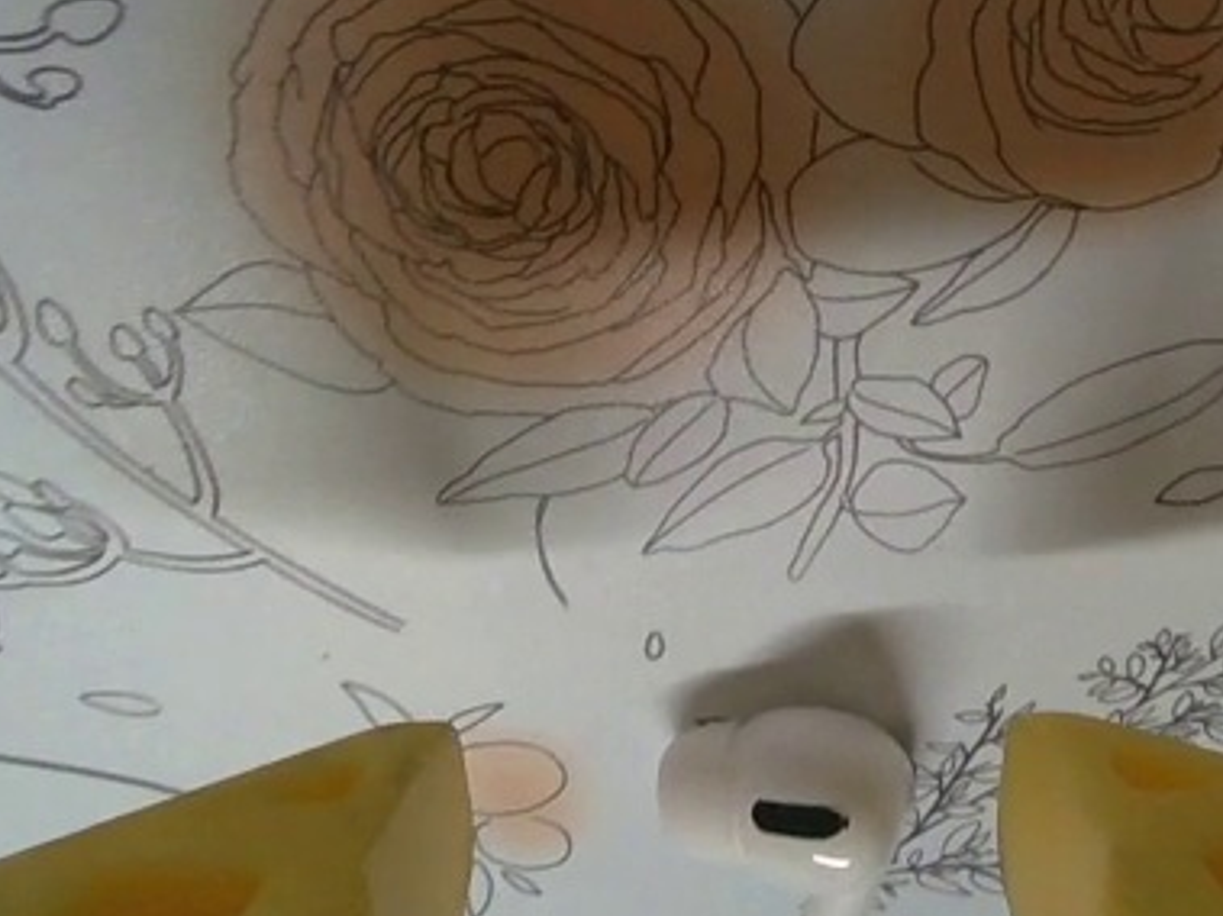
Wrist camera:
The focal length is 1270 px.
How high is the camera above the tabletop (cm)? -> 7.8 cm
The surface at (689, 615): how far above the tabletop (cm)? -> 0.0 cm
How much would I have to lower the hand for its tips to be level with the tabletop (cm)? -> 1.7 cm
